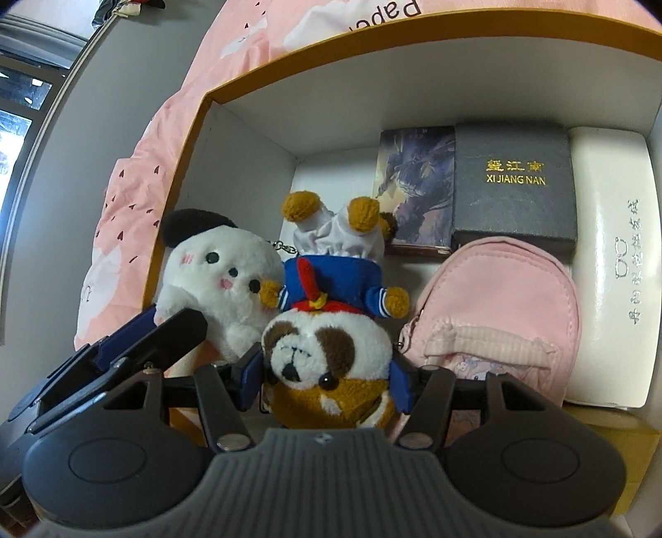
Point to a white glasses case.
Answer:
[612,265]

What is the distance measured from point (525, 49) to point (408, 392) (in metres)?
0.160

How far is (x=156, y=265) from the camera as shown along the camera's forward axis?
0.184 metres

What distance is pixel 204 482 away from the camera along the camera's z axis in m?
0.043

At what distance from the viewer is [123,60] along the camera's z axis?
0.965 metres

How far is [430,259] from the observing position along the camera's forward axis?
19.8cm

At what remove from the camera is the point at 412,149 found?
0.194 m

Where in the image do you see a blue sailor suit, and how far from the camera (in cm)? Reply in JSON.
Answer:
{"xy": [331, 298], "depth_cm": 13.2}

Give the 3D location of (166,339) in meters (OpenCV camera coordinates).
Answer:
(-0.074, 0.028, 0.130)

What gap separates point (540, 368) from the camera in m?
0.104

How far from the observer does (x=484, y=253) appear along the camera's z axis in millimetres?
137

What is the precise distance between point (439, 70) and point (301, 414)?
0.180 m

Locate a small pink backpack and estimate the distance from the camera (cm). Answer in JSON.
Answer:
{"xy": [496, 306], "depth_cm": 12.7}

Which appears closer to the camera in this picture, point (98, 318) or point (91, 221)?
point (98, 318)

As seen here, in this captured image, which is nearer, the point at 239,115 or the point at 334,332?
the point at 334,332

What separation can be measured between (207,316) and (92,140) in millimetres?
1420

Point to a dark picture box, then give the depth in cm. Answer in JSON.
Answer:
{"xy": [413, 186], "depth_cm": 18.9}

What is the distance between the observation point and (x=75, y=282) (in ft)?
3.367

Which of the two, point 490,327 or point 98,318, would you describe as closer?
point 490,327

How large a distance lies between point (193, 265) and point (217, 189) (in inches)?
3.53

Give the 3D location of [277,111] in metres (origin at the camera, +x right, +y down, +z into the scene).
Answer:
(-0.036, -0.125, 0.204)
